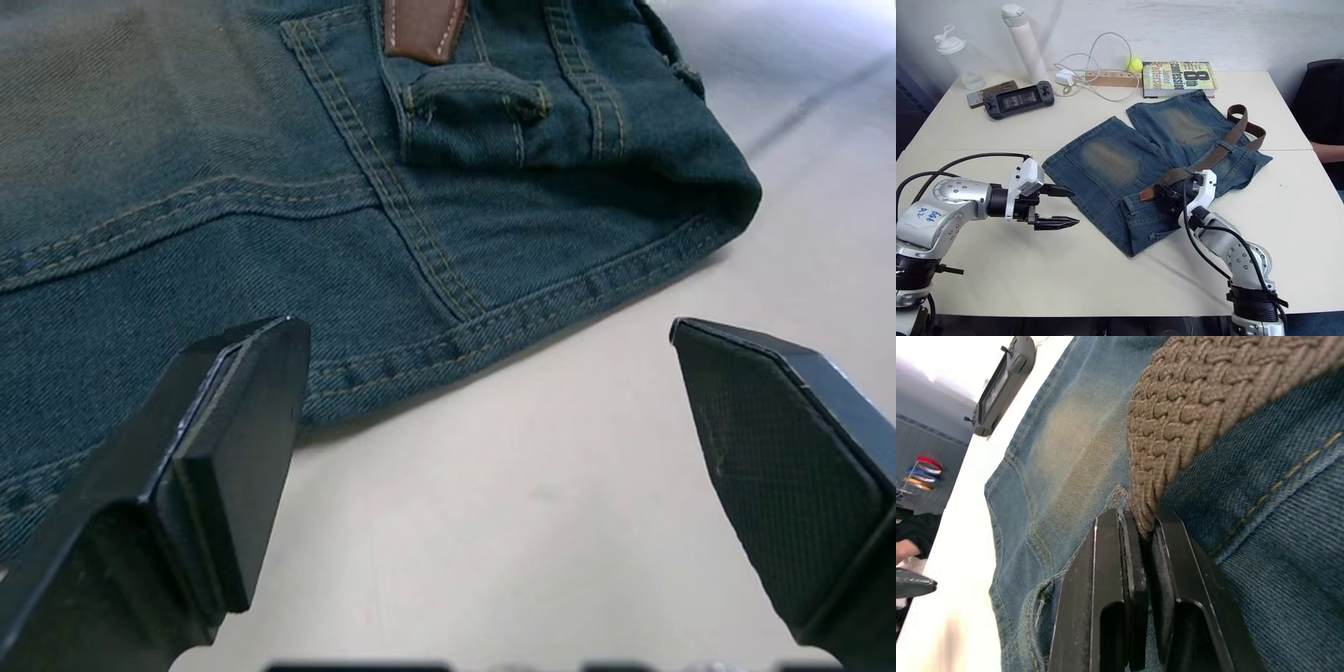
Estimate the distance from the camera to the shorts located at (280,209).
Answer: 164 mm.
What depth would a depth sensor at the camera report for pixel (362,473)?
Answer: 154 mm.
which is deeper pixel (622,80) or pixel (548,381)
Answer: Pixel (622,80).
Report the point-to-point distance between the shorts located at (280,209) and pixel (362,473).
Answer: 81 mm.
Along the viewing direction, how far away is pixel (211,270)?
Answer: 149 mm.
What distance separates pixel (81,381) from pixel (52,307)?
Answer: 22 mm.
Estimate the camera's range to pixel (52,307).
Answer: 138 mm.
